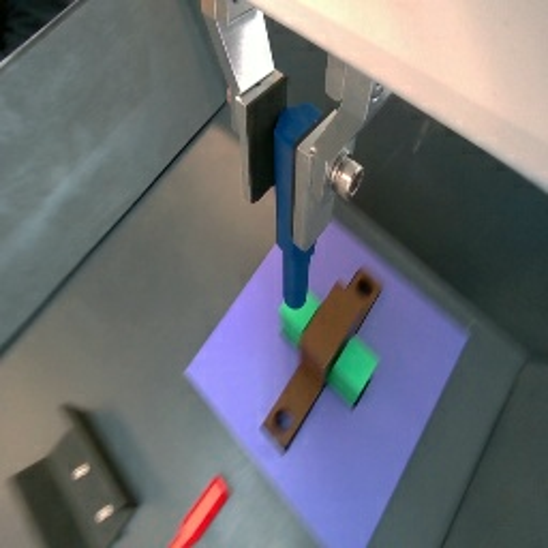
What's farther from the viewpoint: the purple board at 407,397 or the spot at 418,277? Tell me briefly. The spot at 418,277 is further.
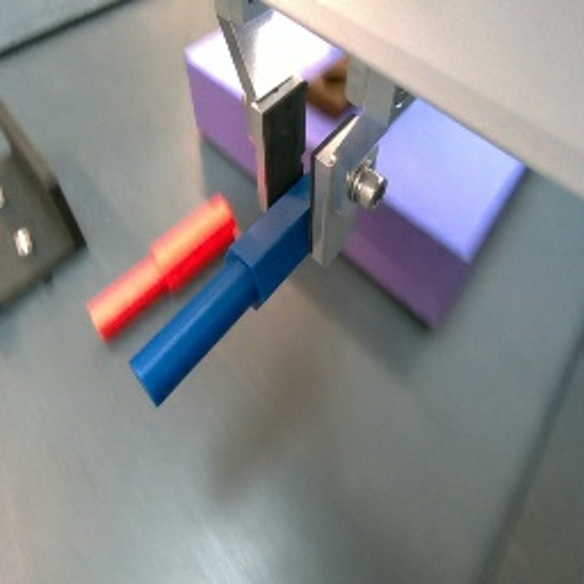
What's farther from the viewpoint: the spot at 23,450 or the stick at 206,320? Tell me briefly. The spot at 23,450 is further.
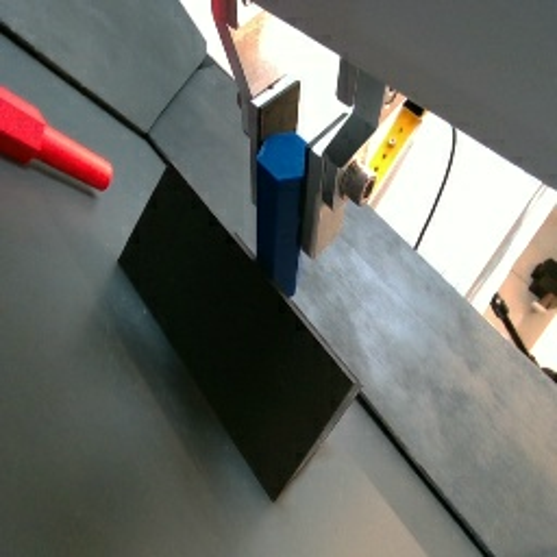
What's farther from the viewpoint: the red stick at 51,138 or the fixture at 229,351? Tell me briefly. The red stick is further.
